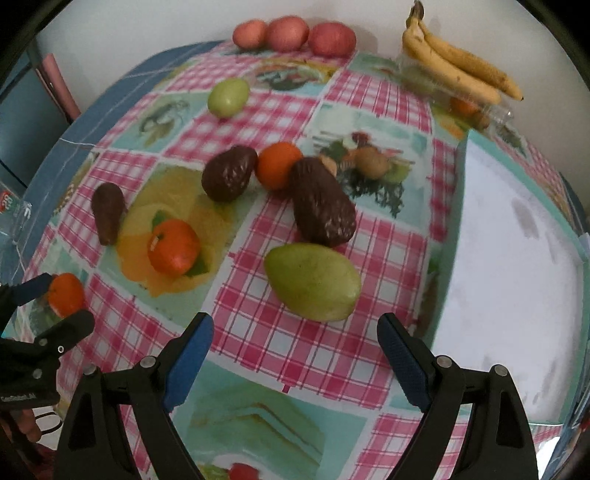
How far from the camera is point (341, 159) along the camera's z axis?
171 mm

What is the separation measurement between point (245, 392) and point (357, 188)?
0.16 m

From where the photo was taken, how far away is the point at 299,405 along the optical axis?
0.361 feet

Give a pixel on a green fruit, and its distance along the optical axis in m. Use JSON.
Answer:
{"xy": [313, 281], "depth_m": 0.103}

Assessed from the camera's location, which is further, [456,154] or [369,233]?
[456,154]

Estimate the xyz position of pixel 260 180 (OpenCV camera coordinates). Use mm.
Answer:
(-22, -48, 142)

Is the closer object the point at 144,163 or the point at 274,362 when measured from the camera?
the point at 274,362

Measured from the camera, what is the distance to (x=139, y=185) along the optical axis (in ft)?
0.55

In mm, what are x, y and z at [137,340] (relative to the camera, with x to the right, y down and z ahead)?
(-107, 60, 120)

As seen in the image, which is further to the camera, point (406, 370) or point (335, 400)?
point (335, 400)

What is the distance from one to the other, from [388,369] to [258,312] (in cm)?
8.7

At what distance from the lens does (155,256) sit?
116 millimetres

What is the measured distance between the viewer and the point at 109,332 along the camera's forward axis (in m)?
0.12

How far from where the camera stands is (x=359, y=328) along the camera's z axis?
12.6cm

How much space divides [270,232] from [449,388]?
13.1 centimetres

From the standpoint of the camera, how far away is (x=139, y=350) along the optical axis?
0.12 m

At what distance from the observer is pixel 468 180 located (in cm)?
15.9

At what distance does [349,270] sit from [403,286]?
2.17 inches
